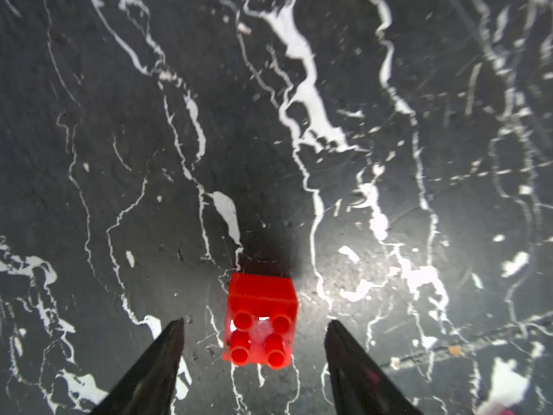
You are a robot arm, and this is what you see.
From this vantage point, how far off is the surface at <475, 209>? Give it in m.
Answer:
Around 0.123 metres.
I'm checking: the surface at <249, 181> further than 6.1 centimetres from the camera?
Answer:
Yes.
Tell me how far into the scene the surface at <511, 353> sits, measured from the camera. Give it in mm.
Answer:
Around 143 millimetres.
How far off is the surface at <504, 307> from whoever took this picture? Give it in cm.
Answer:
Around 13.6 centimetres.
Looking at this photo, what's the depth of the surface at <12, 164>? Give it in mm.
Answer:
Around 97 millimetres.
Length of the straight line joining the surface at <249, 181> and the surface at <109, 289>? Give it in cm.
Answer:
Around 9.0 centimetres.
